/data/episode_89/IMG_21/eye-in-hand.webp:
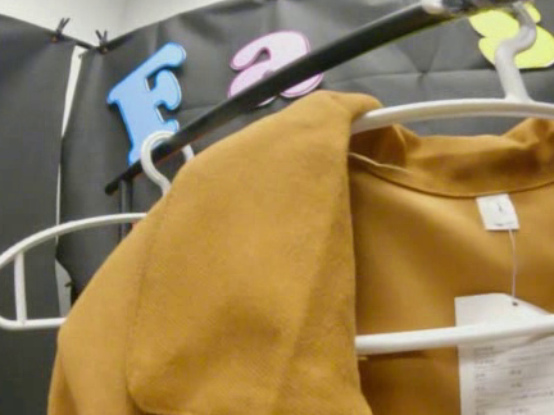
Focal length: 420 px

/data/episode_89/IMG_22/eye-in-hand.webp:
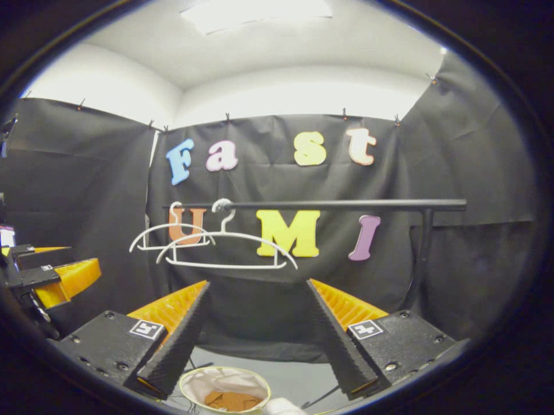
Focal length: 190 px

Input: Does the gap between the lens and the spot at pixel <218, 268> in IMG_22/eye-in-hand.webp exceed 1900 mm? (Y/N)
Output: N
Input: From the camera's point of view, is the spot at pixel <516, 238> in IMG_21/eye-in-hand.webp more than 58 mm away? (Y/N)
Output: Y
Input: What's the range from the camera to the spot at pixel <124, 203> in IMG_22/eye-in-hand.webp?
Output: Somewhere near 918 mm.
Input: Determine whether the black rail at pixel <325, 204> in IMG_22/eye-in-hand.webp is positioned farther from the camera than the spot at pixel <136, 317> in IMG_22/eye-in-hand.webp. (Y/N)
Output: Y
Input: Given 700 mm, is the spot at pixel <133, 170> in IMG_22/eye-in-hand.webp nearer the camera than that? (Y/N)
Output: N
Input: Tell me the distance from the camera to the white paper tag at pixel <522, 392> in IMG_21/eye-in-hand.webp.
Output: The camera is 120 mm from the white paper tag at pixel <522, 392> in IMG_21/eye-in-hand.webp.
